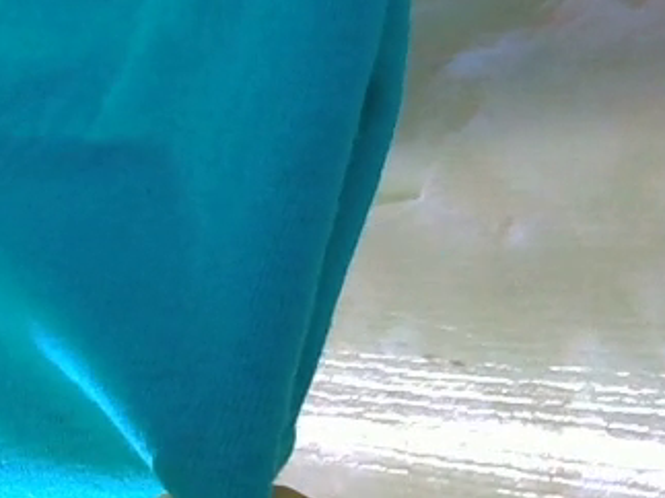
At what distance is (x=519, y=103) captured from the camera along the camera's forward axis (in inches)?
6.50

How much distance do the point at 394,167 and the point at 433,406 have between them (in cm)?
5.6

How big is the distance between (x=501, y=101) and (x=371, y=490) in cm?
9.9

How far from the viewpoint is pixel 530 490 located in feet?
0.609

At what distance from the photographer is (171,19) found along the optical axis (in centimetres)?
15.0

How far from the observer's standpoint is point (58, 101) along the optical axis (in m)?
0.170

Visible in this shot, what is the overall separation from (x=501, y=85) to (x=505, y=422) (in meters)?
0.073

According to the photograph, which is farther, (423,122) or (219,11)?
(423,122)

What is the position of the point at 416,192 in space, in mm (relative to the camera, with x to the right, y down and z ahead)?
(18, -12, 179)

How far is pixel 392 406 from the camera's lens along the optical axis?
0.638 ft

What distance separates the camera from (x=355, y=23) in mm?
128

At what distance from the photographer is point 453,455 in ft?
0.626

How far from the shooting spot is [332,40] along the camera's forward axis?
0.125 m

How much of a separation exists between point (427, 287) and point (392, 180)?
0.025 meters

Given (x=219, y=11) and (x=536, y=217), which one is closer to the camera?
(x=219, y=11)

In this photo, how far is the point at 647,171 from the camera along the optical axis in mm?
159

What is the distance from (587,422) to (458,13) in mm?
88

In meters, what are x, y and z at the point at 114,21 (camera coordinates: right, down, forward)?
(-0.048, -0.051, 0.172)

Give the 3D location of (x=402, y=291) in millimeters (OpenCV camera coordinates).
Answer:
(15, 9, 186)

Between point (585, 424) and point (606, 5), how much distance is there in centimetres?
8.4
